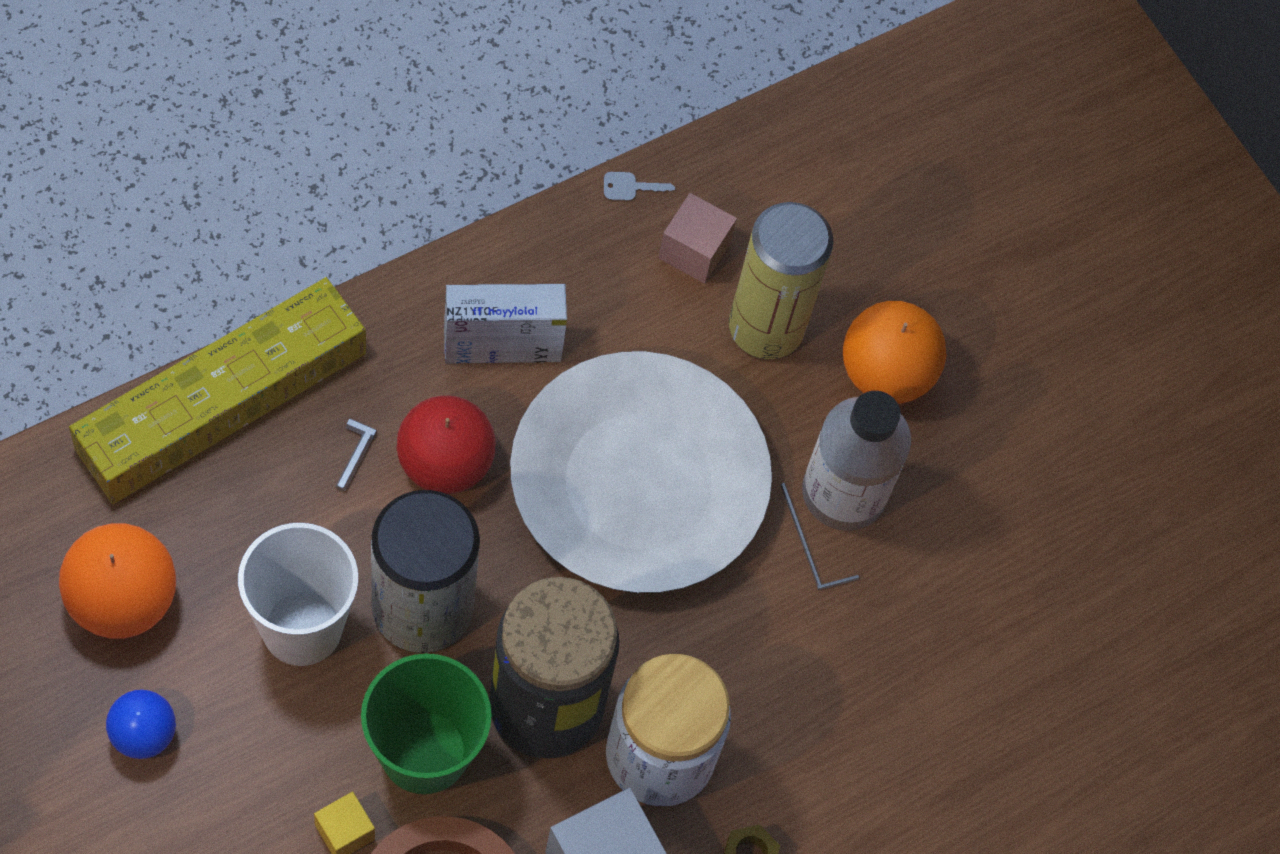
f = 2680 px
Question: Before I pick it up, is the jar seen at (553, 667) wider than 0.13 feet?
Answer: Yes.

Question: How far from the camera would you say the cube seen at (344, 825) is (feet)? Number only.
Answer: 5.4

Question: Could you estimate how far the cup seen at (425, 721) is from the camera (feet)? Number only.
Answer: 5.6

